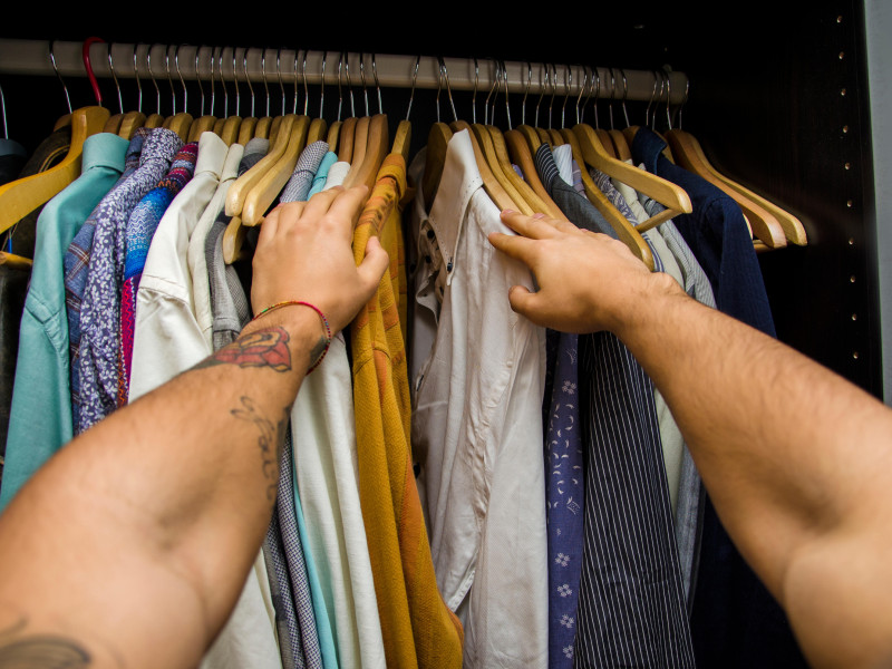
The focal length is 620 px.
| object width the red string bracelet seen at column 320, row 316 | 64 millimetres |
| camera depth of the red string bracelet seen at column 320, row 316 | 588 millimetres |
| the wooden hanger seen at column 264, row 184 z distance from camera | 696 millimetres |
